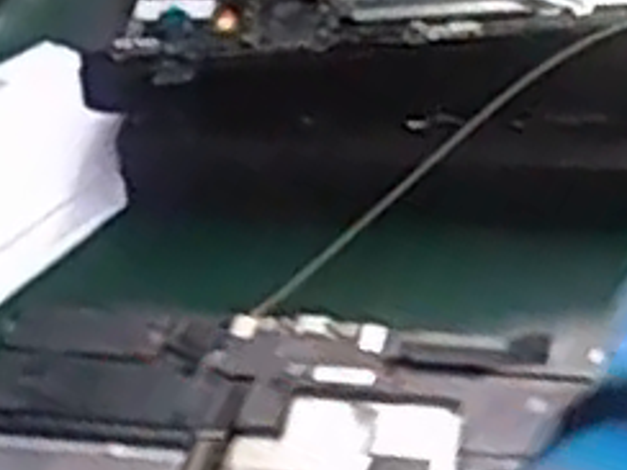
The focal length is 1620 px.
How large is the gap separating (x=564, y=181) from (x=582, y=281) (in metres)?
0.03

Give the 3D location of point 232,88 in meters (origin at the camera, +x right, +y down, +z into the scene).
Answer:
(-0.023, -0.042, 0.460)

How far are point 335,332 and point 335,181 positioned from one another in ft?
0.32

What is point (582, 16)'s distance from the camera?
1.468 feet

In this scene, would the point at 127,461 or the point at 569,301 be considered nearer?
the point at 127,461

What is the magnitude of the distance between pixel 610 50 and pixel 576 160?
33mm

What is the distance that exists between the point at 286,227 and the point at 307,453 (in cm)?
13.4

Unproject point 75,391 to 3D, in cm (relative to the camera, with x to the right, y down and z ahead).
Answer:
(-5.4, 3.6, 37.3)

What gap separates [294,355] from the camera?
0.38m

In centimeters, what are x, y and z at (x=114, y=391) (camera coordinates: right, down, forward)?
(-4.5, 3.5, 37.1)

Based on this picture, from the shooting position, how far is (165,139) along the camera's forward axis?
474 millimetres

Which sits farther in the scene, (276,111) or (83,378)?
(276,111)

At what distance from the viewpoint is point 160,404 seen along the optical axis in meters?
0.37

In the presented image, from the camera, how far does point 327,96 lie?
1.503 ft

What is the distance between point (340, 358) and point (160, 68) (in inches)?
4.37

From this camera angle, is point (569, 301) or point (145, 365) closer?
point (145, 365)

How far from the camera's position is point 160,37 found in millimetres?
453

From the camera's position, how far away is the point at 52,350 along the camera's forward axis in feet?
1.26

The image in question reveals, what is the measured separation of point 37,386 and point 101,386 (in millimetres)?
15

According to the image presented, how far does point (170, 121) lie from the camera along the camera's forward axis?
18.52 inches

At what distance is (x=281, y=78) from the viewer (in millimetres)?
456
